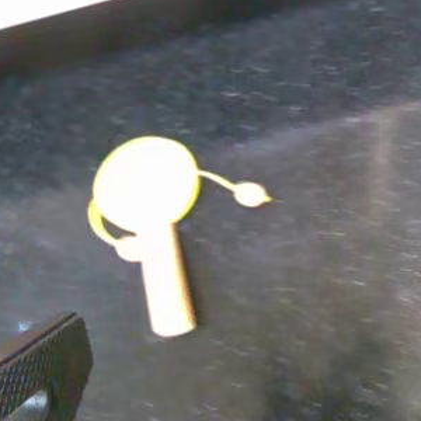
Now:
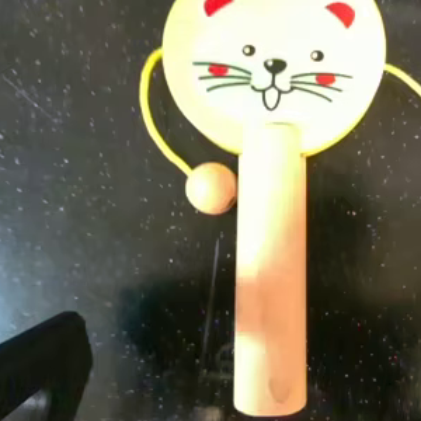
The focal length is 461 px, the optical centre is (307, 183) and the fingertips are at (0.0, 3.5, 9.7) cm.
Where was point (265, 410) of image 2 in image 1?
[171, 330]
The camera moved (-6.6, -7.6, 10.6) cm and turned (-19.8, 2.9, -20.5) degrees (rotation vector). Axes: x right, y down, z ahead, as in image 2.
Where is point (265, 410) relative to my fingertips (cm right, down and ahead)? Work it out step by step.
Match in image 1: (171, 330)
Lens distortion: small
With the camera's turn undone = (171, 330) rotated by (19.8, -2.9, 20.5) degrees = (135, 111)
Parallax in y = 111 - 410 = -299 px
Pixels from centre = 111 - 183 = -72 px
Depth = (focal length * move down - pixels from centre * move ahead) / parallax = (461 * (-7.6) - (-72) * 10.6) / (-299) = (-3503.6 - (-763.2)) / (-299) = -2740.4 / (-299) = 9.2 cm
Right of the camera = (x - centre x) * depth / focal length = (265 - 307) * 9.2 / 461 = -0.8 cm
Down from the camera = (y - centre y) * depth / focal length = (410 - 183) * 9.2 / 461 = 4.5 cm
From the fingertips = (right, down, depth) - fingertips = (-0.8, 4.5, 9.2) - (0.0, 3.5, 9.7) = (-0.8, 1.0, -0.5) cm
Between the fingers? yes
